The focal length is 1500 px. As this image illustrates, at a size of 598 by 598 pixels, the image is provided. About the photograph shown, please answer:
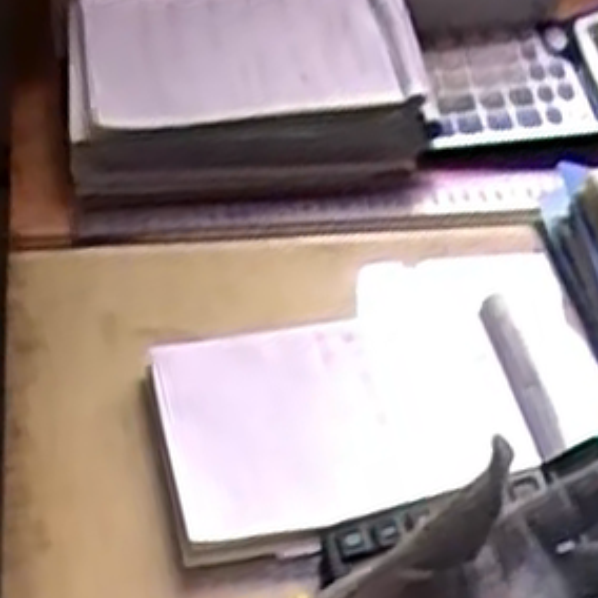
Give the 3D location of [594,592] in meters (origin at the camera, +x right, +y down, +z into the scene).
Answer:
(0.124, 0.123, 0.618)

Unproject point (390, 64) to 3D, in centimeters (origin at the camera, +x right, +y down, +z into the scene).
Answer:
(6.3, -15.8, 103.9)

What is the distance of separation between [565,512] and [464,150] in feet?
1.359

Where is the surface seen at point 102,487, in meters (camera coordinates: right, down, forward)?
(-0.096, 0.092, 0.733)

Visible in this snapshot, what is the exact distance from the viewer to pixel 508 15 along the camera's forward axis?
1.174 meters

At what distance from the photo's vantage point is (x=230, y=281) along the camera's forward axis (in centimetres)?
86.5

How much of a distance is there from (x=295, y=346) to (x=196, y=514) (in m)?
0.131

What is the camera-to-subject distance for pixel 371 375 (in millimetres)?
799

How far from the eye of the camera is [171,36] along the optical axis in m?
1.058

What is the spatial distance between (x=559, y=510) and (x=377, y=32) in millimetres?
502

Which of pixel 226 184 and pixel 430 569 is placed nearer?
pixel 430 569

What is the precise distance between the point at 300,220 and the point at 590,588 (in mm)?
362

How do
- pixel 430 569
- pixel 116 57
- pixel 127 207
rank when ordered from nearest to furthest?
pixel 430 569, pixel 127 207, pixel 116 57

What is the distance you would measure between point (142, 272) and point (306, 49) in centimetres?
23.0

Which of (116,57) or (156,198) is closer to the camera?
(156,198)

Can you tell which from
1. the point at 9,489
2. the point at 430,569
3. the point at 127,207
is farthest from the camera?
the point at 127,207

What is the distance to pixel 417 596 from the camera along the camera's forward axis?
1.979 feet

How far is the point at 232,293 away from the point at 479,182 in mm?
209

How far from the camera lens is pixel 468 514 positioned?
602mm

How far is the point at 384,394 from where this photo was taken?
2.586ft

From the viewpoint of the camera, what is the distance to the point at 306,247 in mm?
903

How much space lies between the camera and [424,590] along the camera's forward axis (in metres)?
0.602

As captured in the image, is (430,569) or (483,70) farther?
(483,70)
